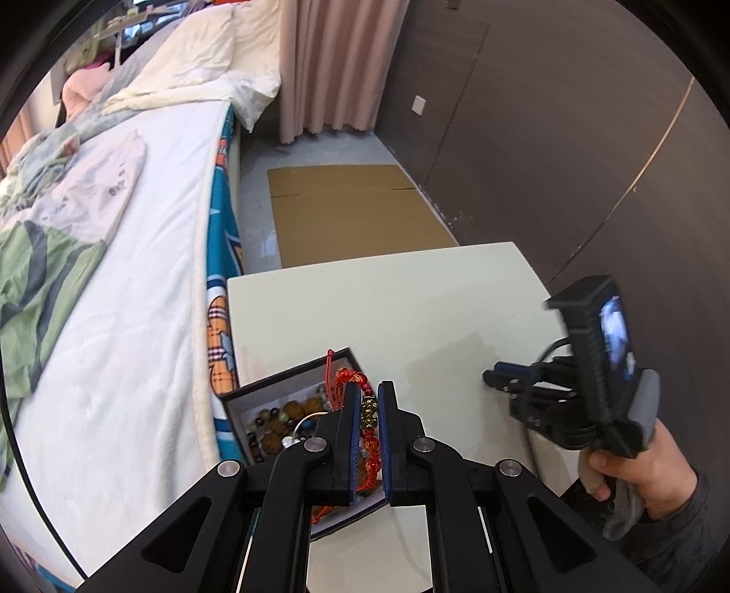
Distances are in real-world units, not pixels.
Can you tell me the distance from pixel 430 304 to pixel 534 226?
2.130 ft

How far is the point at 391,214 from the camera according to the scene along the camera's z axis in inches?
43.26

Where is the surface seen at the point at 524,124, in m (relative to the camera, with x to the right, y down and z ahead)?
(0.490, -0.599, 0.614)

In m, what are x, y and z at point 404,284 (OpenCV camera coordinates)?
(0.044, -0.039, 0.329)

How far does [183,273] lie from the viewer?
0.896 feet

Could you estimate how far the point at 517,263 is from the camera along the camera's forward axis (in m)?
0.40

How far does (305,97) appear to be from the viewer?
1.08 metres

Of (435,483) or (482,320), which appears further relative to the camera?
(482,320)

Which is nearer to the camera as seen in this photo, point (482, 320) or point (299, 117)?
point (482, 320)

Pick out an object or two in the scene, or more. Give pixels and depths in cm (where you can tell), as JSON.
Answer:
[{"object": "dark wall", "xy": [593, 137]}, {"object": "bed", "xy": [114, 274]}, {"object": "red bead bracelet", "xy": [367, 413]}, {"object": "open black jewelry box", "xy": [292, 402], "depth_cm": 21.3}]

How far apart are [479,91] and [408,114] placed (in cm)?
52.4

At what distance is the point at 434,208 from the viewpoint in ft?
3.87

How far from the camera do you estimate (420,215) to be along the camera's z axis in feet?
3.72

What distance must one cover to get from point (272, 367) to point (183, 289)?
0.14 m

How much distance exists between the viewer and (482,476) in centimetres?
6.7

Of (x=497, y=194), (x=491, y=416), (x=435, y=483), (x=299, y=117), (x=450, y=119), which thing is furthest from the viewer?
(x=299, y=117)

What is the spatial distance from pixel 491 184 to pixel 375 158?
2.460 ft

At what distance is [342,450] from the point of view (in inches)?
3.22
